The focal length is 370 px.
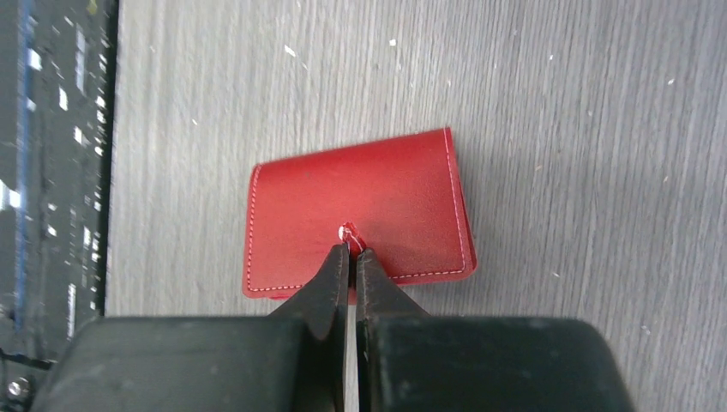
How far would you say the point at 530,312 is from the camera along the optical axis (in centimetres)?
18.8

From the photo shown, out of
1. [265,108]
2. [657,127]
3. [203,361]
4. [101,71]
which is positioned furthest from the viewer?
[101,71]

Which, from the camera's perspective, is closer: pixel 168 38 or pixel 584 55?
pixel 584 55

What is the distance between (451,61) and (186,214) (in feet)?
0.58

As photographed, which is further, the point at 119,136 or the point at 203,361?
the point at 119,136

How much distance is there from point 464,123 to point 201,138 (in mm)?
152

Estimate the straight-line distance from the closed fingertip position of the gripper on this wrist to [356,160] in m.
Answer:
0.05

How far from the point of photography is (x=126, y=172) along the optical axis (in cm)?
23.5

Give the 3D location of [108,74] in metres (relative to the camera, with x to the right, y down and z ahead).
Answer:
(-0.159, -0.086, 0.233)

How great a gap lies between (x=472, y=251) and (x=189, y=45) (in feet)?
0.65

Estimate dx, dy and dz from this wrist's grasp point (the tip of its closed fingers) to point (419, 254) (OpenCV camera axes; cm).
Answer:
(2.9, 0.1, 1.1)

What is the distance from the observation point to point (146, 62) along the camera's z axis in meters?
0.23

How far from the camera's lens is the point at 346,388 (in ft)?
0.32

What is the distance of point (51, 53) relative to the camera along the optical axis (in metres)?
0.24

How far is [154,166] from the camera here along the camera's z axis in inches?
9.05

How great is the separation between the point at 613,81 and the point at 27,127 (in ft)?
1.15

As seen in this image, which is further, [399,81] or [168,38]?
[168,38]

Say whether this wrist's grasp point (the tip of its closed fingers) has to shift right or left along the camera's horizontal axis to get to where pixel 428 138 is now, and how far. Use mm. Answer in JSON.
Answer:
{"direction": "right", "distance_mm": 36}

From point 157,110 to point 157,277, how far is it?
105mm

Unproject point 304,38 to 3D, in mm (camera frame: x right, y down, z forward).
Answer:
(-30, -95, 204)

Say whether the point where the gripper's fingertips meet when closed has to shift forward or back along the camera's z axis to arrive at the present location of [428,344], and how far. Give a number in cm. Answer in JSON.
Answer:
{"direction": "back", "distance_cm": 11.7}

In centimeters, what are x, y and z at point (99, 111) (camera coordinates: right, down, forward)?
(-16.7, -6.4, 23.6)

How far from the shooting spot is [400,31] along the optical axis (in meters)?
0.19

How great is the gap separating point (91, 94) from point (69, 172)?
0.05 metres

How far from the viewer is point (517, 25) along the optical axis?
181mm

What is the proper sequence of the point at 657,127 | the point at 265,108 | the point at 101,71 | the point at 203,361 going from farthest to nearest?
the point at 101,71, the point at 265,108, the point at 657,127, the point at 203,361

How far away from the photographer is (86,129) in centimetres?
23.9
